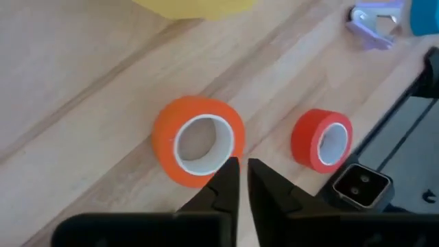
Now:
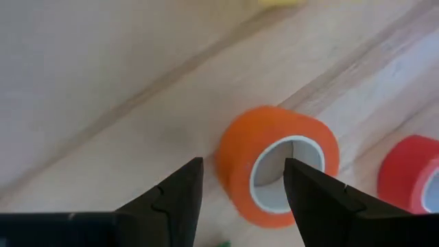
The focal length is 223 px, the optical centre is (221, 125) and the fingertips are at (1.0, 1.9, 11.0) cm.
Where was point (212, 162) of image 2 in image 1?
[149, 145]
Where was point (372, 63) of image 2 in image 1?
[267, 57]
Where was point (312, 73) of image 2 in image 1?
[220, 68]
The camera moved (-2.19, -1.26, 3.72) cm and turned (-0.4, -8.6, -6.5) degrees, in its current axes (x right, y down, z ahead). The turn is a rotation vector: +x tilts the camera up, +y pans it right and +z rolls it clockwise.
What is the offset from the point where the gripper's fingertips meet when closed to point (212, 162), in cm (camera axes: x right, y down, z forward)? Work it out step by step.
Same point in image 1: (149, 145)
Lens distortion: small
Without the rotation = (149, 145) rotated by (0.4, 8.6, 6.5) degrees = (183, 137)
Parallax in x = 183 - 212 = -29 px
Pixels from centre = 183 - 221 = -38 px
Depth = (focal length · move right - pixels from centre · move ahead) / parallax = (223 · (-2.19) - (-38) · 3.72) / (-29) = (-488.37 - (-141.36)) / (-29) = -347.01 / (-29) = 12.0 cm
Right of the camera = (x - centre x) · depth / focal length = (212 - 221) · 12.0 / 223 = -0.5 cm
Down from the camera = (y - centre y) · depth / focal length = (162 - 125) · 12.0 / 223 = 2.0 cm
Offset = (right, down, depth) - fingertips = (-0.5, 2.0, 12.0) - (1.0, 1.9, 11.0) = (-1.5, 0.1, 1.0) cm
Is that point where the fingertips would close? maybe
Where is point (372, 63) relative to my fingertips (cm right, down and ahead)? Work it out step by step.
Same point in image 1: (267, 57)
Lens distortion: small
Without the rotation = (267, 57) rotated by (0.4, 8.6, 6.5) degrees = (311, 60)
Parallax in x = 311 - 372 = -61 px
Pixels from centre = 311 - 221 = 90 px
Depth = (focal length · move right - pixels from centre · move ahead) / parallax = (223 · (-2.19) - 90 · 3.72) / (-61) = (-488.37 - 334.8) / (-61) = -823.17 / (-61) = 13.5 cm
Right of the camera ≈ 9.3 cm
Down from the camera ≈ -3.8 cm
Offset = (right, down, depth) - fingertips = (9.3, -3.8, 13.5) - (1.0, 1.9, 11.0) = (8.3, -5.7, 2.5) cm
Is that point where the fingertips would close? no
